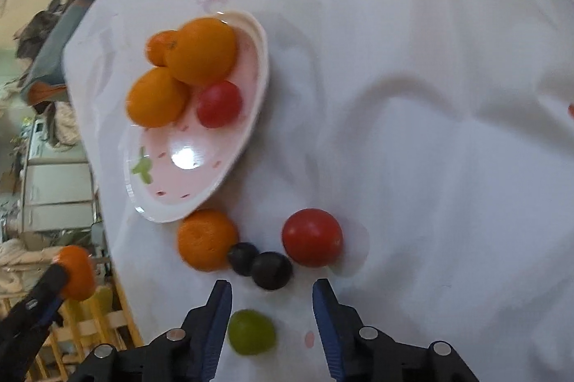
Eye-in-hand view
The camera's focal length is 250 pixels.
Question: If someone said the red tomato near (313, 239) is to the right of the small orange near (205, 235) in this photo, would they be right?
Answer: yes

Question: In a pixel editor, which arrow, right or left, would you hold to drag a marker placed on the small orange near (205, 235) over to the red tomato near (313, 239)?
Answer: right

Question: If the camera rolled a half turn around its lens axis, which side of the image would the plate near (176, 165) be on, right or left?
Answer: right

